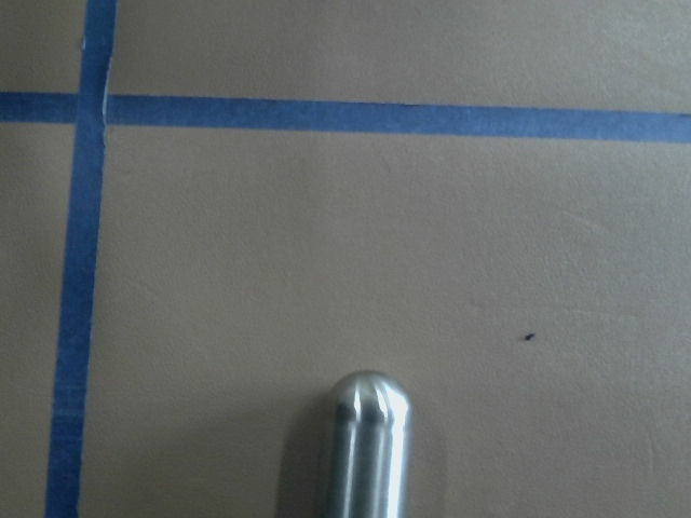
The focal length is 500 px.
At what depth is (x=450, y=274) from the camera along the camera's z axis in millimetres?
152

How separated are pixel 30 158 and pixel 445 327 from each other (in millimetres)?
136

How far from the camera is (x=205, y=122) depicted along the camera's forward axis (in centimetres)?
15.5

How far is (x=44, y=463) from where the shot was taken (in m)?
0.144

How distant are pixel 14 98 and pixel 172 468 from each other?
0.403 ft

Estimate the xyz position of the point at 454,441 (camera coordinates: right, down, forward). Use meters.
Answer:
(0.032, 0.053, 0.147)

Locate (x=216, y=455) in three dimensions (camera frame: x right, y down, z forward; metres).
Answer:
(-0.037, 0.056, 0.145)

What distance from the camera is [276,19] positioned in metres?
0.159

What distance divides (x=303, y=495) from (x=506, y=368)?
7.0cm

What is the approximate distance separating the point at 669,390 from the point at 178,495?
148mm

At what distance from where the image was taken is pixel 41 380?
5.77 inches

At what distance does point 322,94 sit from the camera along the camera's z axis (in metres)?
0.157

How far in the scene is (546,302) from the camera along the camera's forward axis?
0.151 metres

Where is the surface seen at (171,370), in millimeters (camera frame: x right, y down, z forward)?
(-51, 32, 148)

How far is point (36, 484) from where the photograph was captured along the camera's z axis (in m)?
0.144

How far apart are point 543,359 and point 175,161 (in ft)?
0.415

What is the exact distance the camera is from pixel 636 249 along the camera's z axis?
0.504 feet

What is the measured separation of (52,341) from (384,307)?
99 mm
